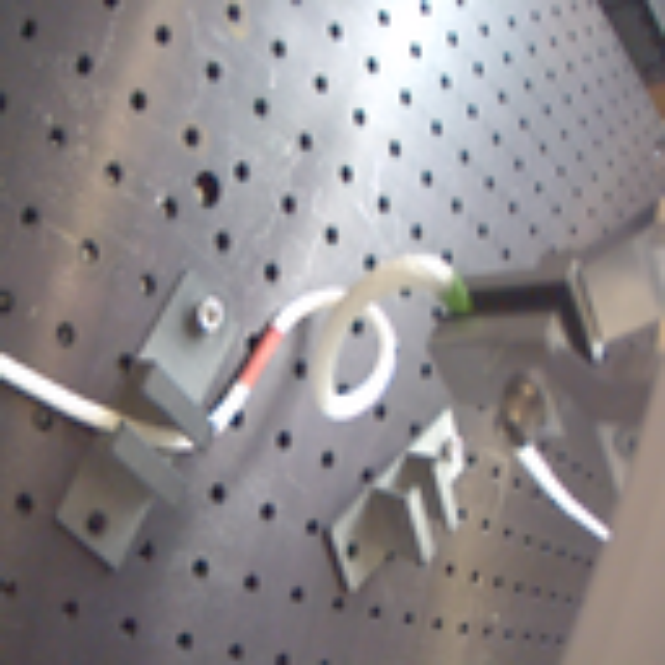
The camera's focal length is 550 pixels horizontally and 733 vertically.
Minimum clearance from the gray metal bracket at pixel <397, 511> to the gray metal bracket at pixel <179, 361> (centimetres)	7.7 cm
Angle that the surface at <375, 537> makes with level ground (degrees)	3°
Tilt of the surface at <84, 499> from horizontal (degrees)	2°
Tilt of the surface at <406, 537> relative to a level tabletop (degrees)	90°
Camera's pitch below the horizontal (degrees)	55°
